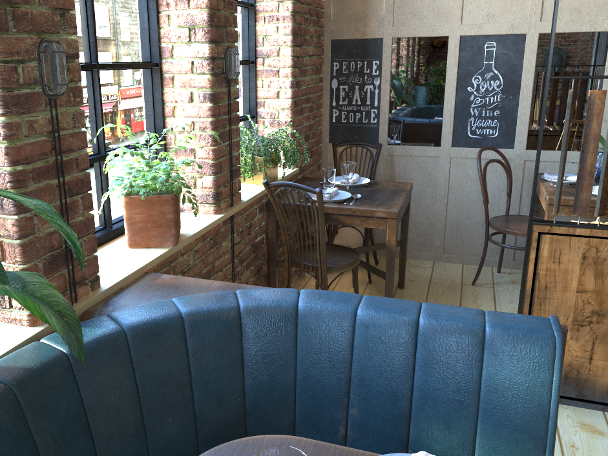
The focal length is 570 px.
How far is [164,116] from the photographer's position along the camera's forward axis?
100 inches

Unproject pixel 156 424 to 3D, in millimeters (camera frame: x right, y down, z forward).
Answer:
(-404, 538, 1541)

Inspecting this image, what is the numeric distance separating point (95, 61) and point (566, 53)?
3.11 metres

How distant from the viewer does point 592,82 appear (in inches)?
152

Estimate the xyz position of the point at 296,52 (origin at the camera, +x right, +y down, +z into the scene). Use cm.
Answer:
(-5, -111, 360)

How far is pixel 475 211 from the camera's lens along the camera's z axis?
14.1ft

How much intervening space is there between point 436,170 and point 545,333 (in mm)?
2859

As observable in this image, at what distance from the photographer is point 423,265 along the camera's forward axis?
4.37 m

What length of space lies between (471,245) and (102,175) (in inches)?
118

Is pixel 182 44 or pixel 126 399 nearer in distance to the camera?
pixel 126 399

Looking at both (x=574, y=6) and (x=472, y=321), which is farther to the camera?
(x=574, y=6)

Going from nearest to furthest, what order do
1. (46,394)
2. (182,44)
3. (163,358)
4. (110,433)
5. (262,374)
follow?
(46,394) → (110,433) → (163,358) → (262,374) → (182,44)

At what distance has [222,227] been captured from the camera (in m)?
2.69

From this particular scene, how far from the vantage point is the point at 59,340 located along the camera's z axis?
1420 mm

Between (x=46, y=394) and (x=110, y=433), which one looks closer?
(x=46, y=394)

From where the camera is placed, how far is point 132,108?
2362 mm

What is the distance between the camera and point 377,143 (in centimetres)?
434

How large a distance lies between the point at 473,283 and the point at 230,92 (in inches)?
89.6

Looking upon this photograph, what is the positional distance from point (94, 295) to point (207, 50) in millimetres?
1219

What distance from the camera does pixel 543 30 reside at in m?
3.85

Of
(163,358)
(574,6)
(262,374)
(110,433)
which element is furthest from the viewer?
(574,6)

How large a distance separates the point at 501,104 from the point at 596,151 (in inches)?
69.9

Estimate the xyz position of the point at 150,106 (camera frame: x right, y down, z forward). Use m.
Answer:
(-0.69, -0.55, 2.51)
